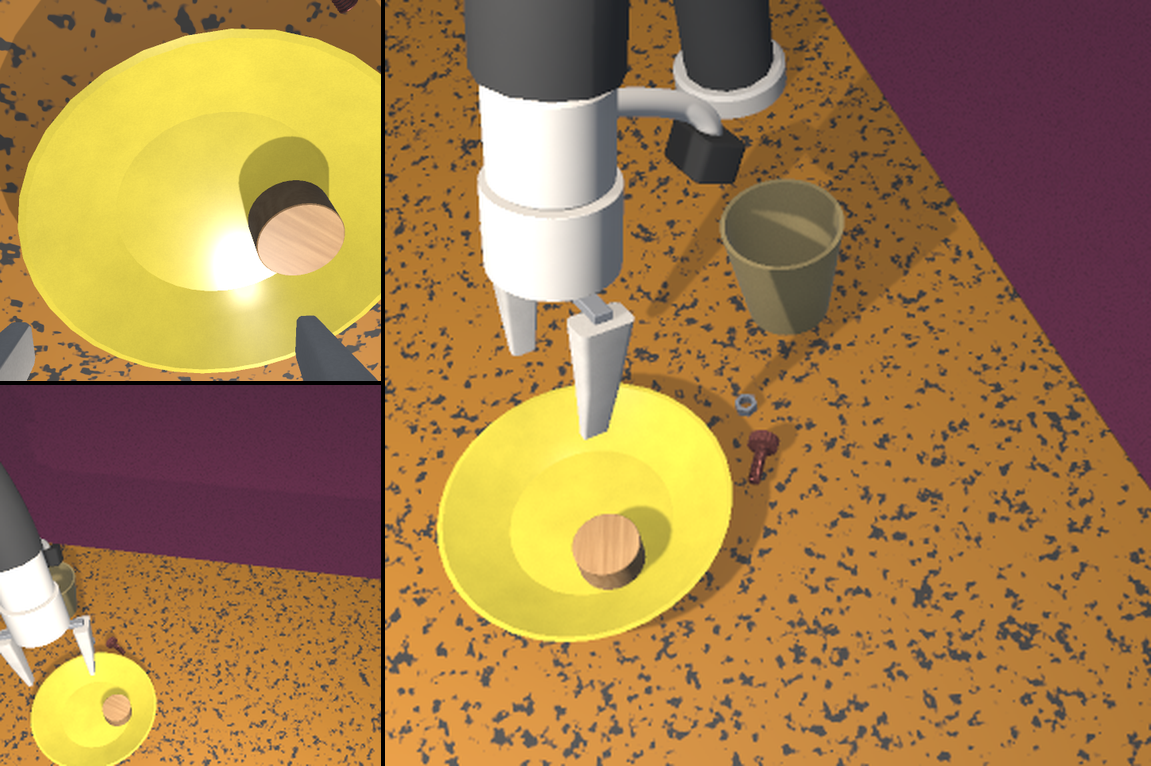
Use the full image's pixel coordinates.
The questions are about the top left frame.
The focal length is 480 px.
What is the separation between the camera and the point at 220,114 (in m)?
0.20

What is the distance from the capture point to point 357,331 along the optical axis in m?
0.28

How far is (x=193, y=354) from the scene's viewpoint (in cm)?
25.0

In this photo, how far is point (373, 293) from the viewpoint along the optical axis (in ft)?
0.77

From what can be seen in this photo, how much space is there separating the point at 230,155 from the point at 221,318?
93 mm

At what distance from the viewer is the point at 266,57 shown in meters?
0.17

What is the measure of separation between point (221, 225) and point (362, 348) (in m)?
0.14

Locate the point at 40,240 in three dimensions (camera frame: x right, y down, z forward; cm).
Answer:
(-6.3, 2.1, 20.2)

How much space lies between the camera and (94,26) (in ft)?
0.59

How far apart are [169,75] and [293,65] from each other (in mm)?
46

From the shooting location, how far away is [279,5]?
0.600 feet

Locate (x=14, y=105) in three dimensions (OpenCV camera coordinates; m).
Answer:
(-0.070, -0.034, 0.194)

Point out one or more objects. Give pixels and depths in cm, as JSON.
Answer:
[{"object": "plate", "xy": [190, 184], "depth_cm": 21.6}, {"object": "cylinder", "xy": [295, 227], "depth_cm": 20.8}]

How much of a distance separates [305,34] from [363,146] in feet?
0.18

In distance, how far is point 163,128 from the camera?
0.655 feet
